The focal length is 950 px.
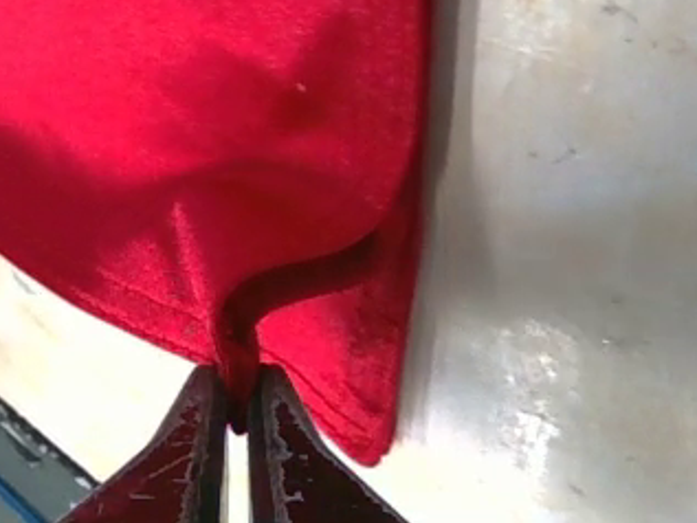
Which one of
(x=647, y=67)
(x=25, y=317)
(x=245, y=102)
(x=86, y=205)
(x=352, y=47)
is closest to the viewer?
(x=647, y=67)

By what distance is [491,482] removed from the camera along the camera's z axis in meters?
0.152

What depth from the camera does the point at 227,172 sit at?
156 millimetres

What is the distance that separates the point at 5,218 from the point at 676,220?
17.0 centimetres

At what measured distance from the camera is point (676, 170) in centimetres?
10.2

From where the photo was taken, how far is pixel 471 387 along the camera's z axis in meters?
0.144

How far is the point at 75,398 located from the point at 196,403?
169 millimetres

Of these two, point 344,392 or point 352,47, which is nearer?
point 352,47

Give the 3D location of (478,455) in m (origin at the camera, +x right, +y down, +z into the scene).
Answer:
(0.020, 0.030, 0.151)

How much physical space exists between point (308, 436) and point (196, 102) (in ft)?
0.208

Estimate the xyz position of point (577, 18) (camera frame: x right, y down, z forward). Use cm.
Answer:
(2.3, -2.5, 10.0)

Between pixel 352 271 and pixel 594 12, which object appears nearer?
pixel 594 12

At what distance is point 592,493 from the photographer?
0.137 meters

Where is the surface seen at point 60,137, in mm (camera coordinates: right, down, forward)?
(-58, -25, 188)

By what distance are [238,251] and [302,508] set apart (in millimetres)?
74

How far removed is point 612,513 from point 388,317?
0.041m

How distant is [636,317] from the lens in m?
0.115

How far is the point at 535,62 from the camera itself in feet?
0.349

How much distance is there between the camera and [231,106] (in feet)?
0.478

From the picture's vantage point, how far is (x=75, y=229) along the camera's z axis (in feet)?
0.671

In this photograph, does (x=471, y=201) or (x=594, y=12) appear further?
(x=471, y=201)

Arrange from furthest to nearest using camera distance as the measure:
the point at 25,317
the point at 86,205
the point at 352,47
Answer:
1. the point at 25,317
2. the point at 86,205
3. the point at 352,47
